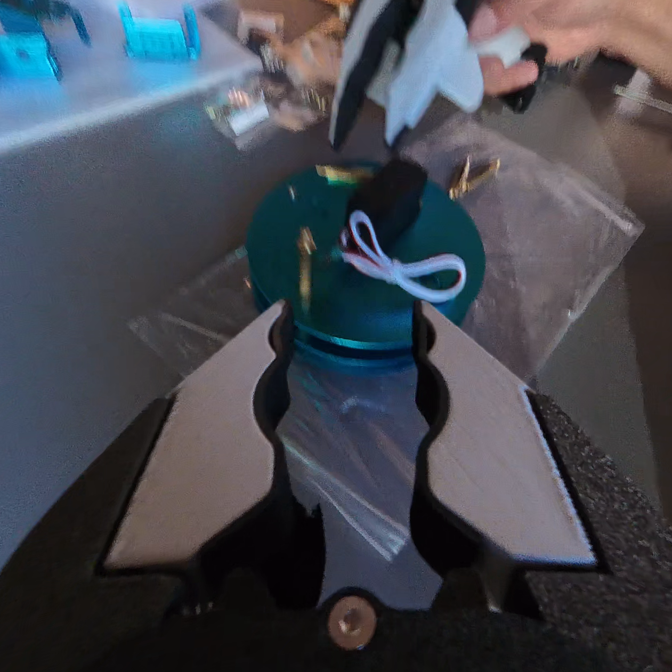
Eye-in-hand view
Which of the blue round disc at <450, 243> and point <479, 354> is at the greater distance from the camera?
the blue round disc at <450, 243>

Is the black servo at <392, 193> further away from the camera than point <227, 557>?
yes

What depth would a depth sensor at the camera report for point <522, 170>?
13.0 in

camera distance: point <580, 160> less than point <344, 126>?
no

How far is point <227, 557> from point <580, 160>?
15.6 in

How far off is point <314, 478> from whoever took this picture?
7.7 in

Guess how far point <313, 235> is from the lens.
8.4 in

